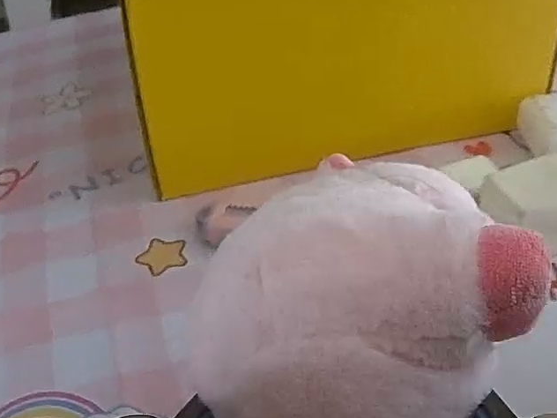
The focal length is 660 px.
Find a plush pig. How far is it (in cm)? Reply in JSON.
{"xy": [360, 341], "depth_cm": 10.7}
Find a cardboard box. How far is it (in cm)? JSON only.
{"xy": [347, 63], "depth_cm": 32.2}
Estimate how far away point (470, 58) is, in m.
0.345
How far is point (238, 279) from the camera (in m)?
0.115
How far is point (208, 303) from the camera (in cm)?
11.8
